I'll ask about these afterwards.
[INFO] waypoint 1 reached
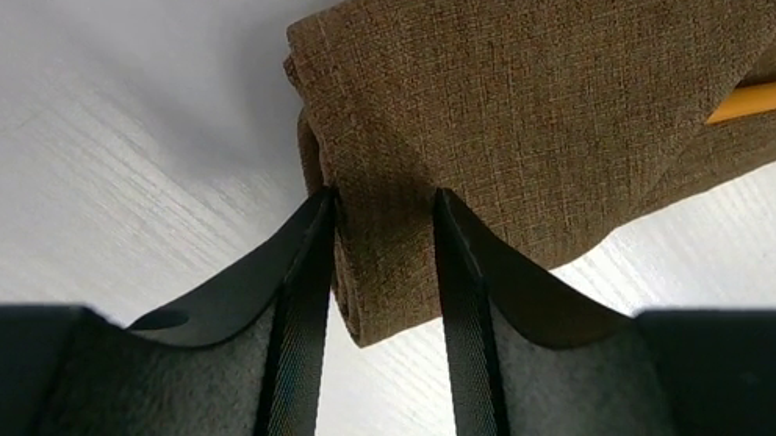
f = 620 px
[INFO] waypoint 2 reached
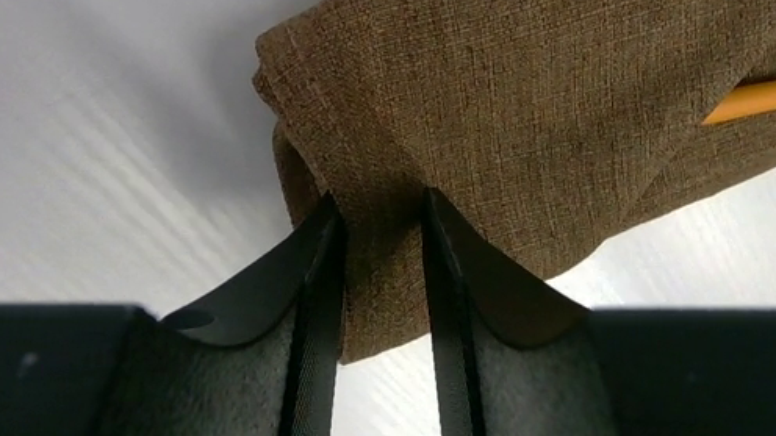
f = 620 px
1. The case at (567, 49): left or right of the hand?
Confirmed: right.
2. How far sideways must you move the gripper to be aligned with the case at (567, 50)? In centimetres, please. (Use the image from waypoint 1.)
4.4cm right, roughly.
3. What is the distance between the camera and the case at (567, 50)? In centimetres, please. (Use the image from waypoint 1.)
Close to 14.4cm.
